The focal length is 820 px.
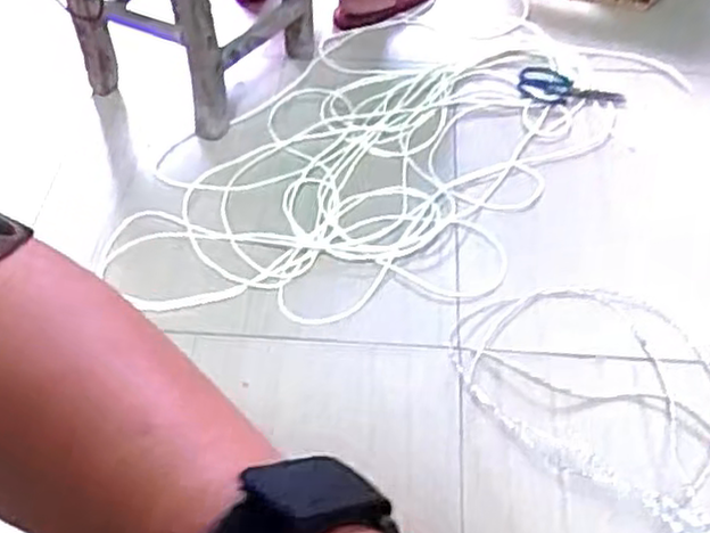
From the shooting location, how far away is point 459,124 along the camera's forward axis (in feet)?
4.232

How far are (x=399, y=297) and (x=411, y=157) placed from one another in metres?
0.275

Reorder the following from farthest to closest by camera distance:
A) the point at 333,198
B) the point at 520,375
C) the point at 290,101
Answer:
the point at 290,101
the point at 333,198
the point at 520,375

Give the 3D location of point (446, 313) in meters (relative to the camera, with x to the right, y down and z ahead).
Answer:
(0.118, 0.061, 1.053)

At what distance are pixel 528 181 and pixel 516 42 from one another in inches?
13.87

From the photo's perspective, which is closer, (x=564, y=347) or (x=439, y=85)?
(x=564, y=347)

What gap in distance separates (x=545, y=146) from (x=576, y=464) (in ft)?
2.014

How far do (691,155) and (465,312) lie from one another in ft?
1.572

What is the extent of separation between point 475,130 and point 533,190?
0.526 ft

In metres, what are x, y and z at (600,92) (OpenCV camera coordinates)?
(0.404, -0.285, 1.345)

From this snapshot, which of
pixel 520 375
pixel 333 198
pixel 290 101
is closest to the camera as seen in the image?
pixel 520 375

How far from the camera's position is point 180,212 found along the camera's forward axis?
1.158 m

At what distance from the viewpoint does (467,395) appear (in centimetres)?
93.0

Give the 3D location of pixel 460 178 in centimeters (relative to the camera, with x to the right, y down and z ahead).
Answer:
(15.5, -13.0, 120.3)

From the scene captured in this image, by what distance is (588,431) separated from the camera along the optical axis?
928 millimetres

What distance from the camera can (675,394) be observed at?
0.969m

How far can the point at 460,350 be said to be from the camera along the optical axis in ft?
3.326

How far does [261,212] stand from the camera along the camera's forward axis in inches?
45.24

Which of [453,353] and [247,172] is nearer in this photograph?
[453,353]

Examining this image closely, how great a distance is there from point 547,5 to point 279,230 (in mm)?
785

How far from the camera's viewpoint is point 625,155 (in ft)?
4.107

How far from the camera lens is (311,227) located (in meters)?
1.134

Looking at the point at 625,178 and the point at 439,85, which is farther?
the point at 439,85
